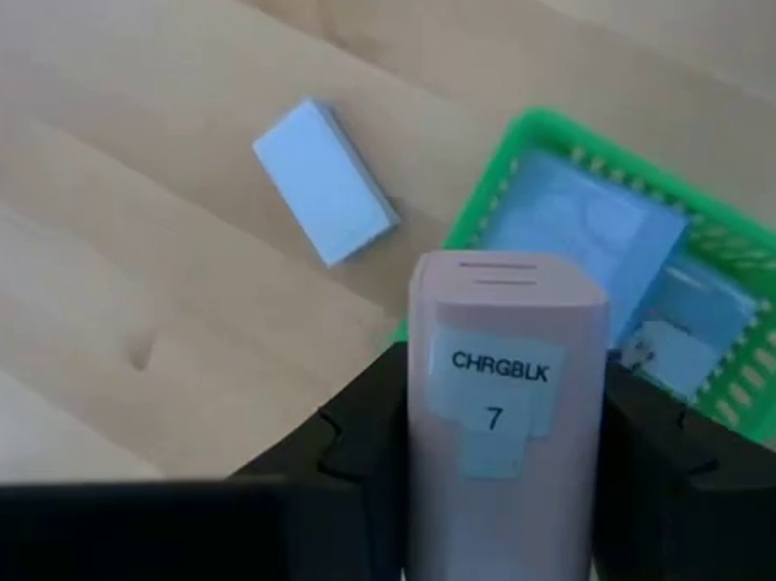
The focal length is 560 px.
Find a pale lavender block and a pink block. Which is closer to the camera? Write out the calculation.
Pale lavender block: at (325, 183), depth ~ 23.0 cm
Pink block: at (505, 400), depth ~ 7.1 cm
Depths: 7.1 < 23.0
Closer to the camera: pink block
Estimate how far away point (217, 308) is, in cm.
27.0
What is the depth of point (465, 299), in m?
0.070
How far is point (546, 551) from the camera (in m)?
0.075
